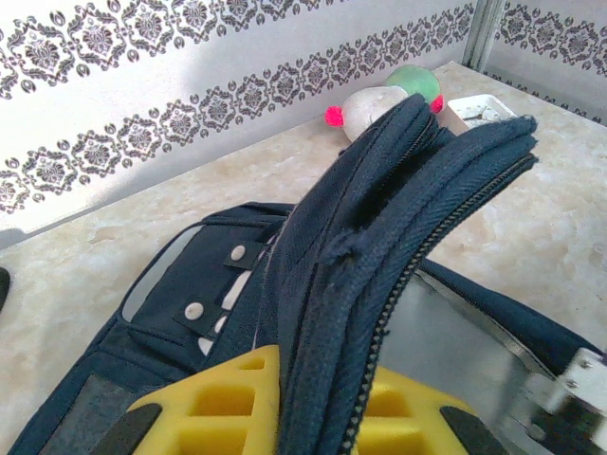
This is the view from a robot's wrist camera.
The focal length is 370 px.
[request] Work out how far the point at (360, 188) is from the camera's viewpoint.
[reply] The point at (360, 188) sits about 3.2 in away.
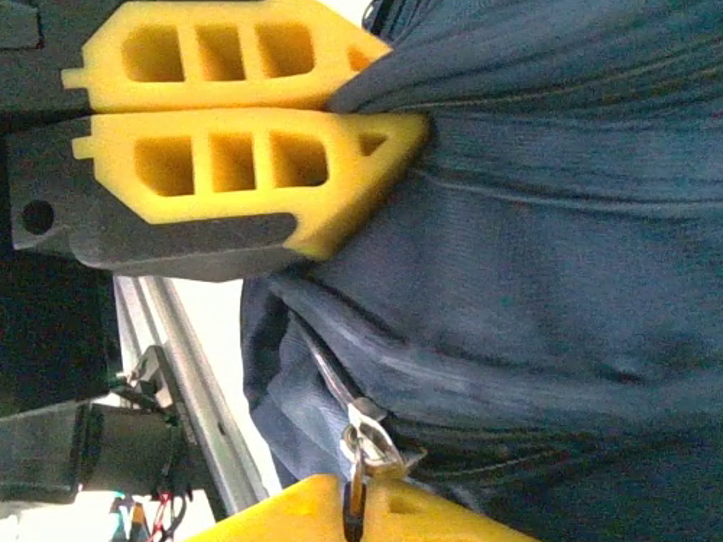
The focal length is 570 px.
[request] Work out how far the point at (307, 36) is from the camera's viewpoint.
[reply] The point at (307, 36) sits about 4.3 in away.
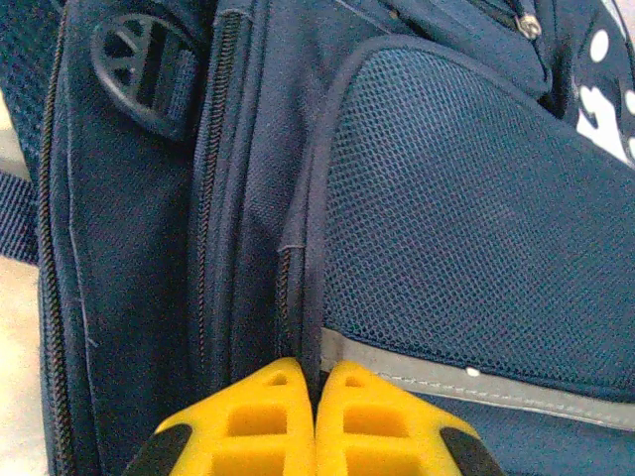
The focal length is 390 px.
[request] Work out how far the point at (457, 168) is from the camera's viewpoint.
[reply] The point at (457, 168) sits about 5.0 in away.
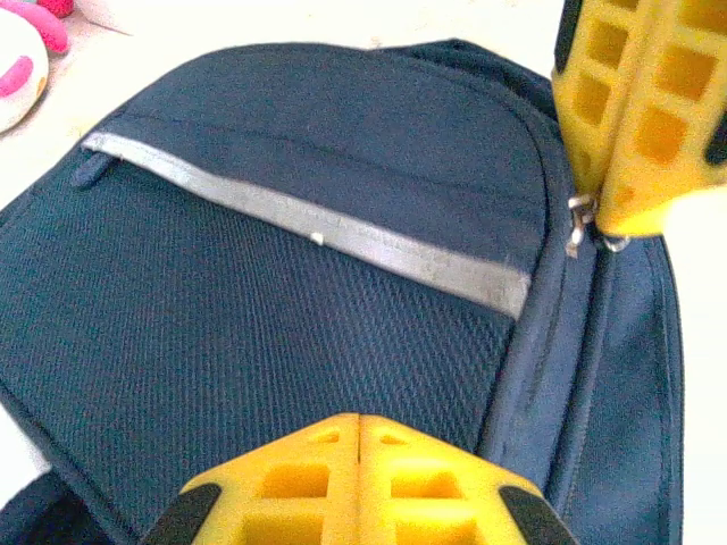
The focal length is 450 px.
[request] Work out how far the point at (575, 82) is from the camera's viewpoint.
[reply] The point at (575, 82) sits about 3.9 in away.
